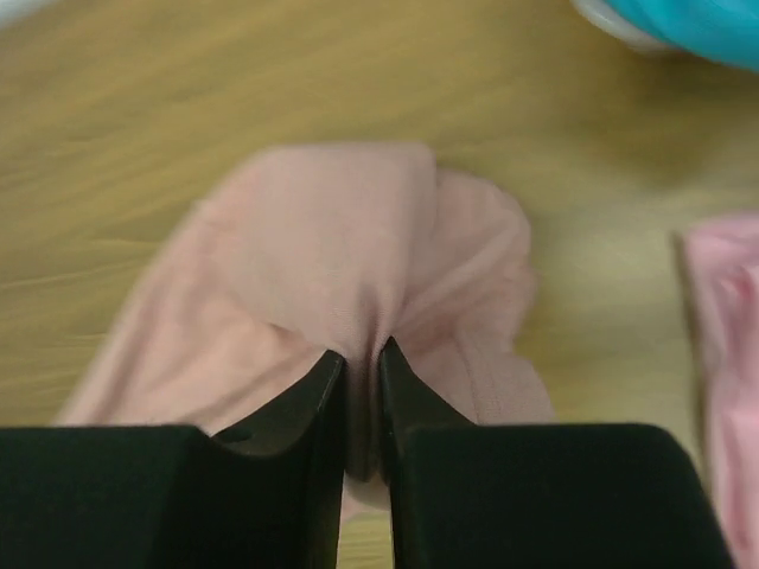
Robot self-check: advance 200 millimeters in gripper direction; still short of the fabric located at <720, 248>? nope
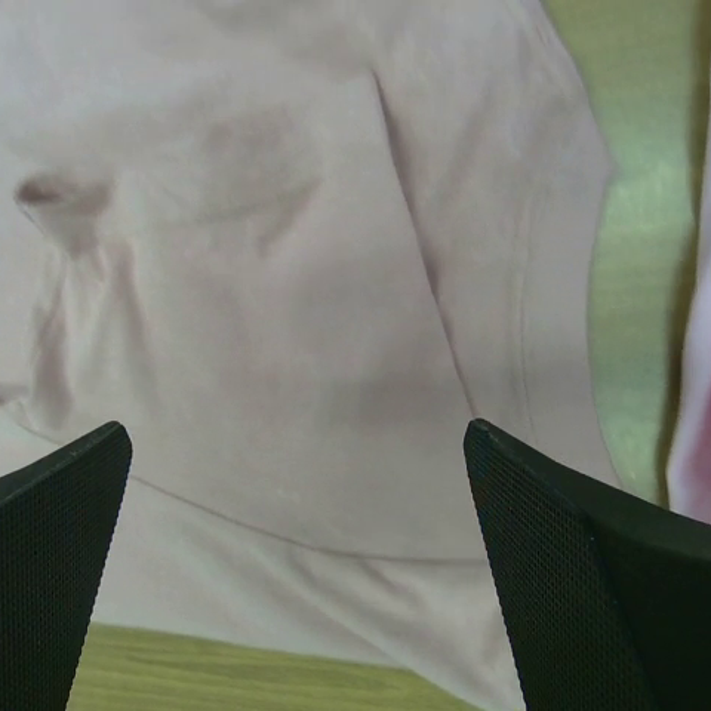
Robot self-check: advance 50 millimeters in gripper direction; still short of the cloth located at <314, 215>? yep
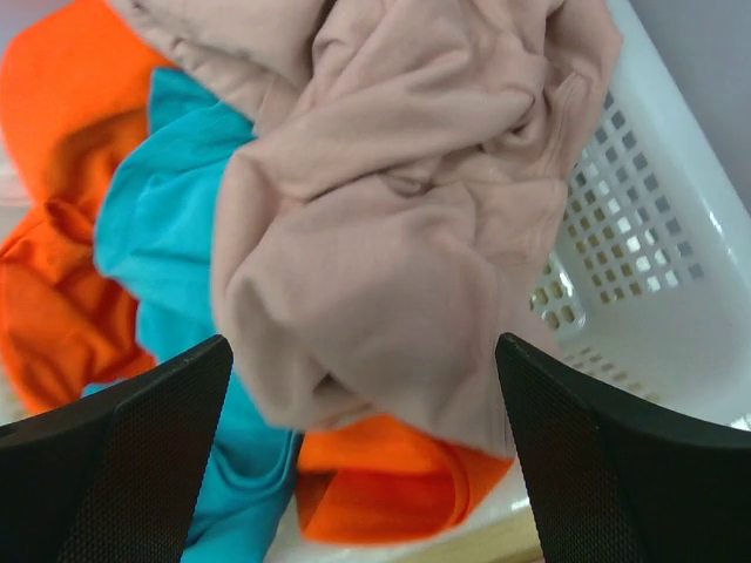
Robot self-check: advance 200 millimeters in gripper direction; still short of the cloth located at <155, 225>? nope
